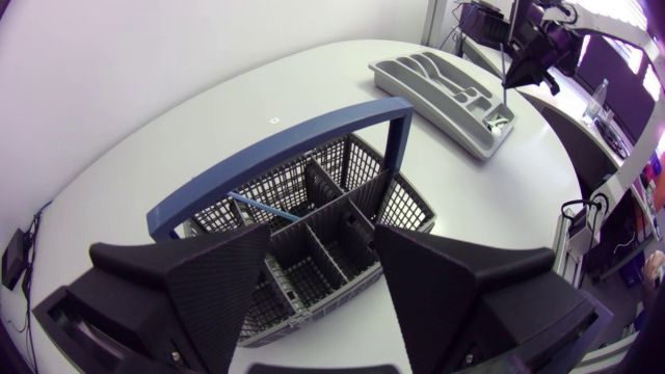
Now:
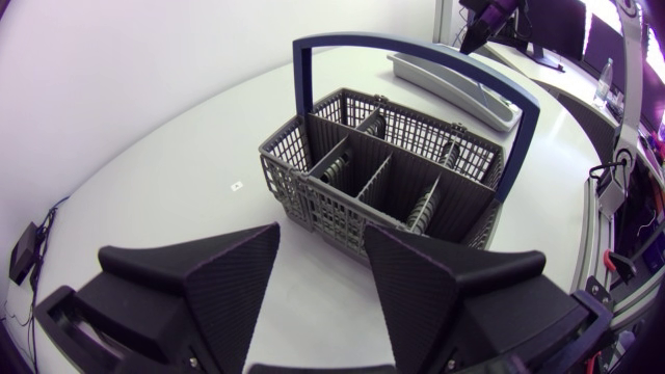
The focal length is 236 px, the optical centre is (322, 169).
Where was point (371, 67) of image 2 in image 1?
[352, 73]
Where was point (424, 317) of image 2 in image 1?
on the gripper
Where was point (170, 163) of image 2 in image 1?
[146, 178]
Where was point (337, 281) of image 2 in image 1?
hidden
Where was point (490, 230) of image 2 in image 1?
hidden
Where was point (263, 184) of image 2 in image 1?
hidden
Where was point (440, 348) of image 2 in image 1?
on the gripper
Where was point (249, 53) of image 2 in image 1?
[227, 54]
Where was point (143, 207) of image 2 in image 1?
[122, 224]
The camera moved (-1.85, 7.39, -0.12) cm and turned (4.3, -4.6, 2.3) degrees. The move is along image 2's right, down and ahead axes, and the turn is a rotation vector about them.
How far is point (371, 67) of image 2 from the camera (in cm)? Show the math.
In image 1: (352, 73)
Lens distortion: too large to triangulate
Depth ~ 63.1 cm
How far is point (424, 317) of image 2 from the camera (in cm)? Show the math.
In image 1: it moves with the camera, so can't triangulate
Depth ~ 5.1 cm
